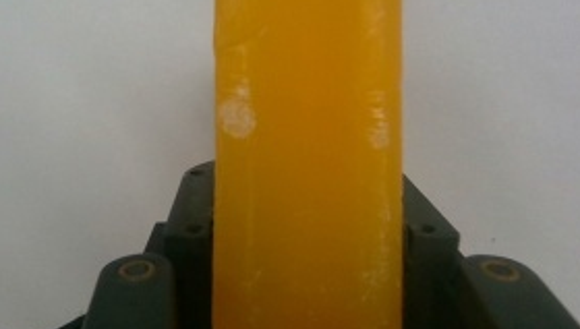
- If I'm looking through this camera, how far away is the surface at (235, 65)?
- Roughly 2.9 in
- If I'm looking through this camera, how far away is the surface at (535, 52)?
- Roughly 6.6 in
- If I'm looking through this camera, how far away is the surface at (162, 294)?
- Roughly 2.6 in
- If I'm looking through this camera, how far away is the surface at (32, 220)?
- Roughly 5.7 in
- If I'm looking through this camera, how far away is the surface at (137, 40)?
- Roughly 6.2 in
- If I'm looking through this camera, how far away is the surface at (9, 52)?
- Roughly 6.1 in
